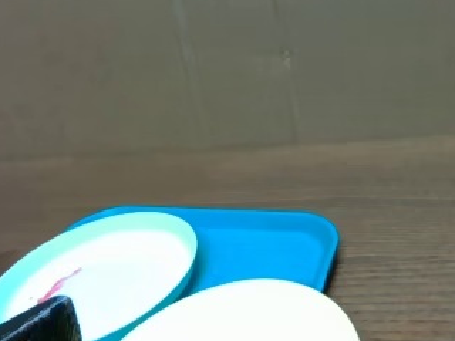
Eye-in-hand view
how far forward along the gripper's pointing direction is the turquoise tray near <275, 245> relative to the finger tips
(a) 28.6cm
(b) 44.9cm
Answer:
a
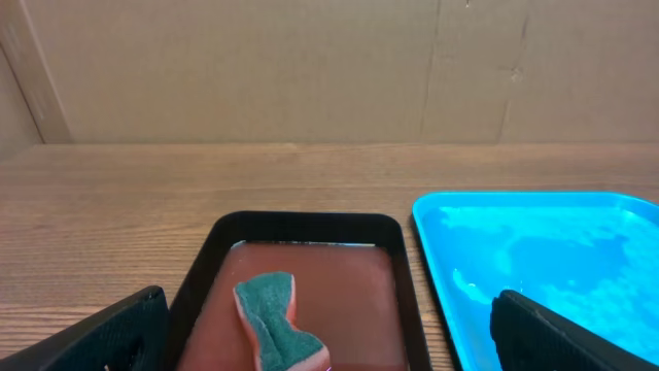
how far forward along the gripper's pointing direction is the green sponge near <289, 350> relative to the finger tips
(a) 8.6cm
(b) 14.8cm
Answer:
a
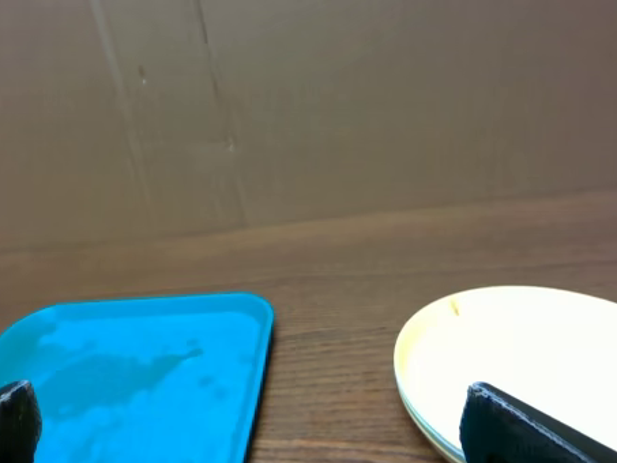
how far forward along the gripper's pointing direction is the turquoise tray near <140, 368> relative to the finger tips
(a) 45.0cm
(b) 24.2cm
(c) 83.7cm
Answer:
b
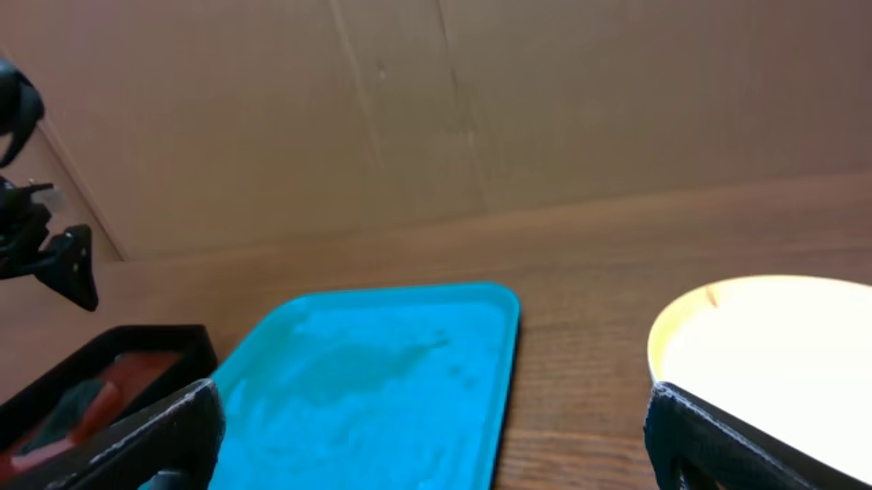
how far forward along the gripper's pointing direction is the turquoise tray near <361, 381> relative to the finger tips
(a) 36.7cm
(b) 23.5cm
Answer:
b
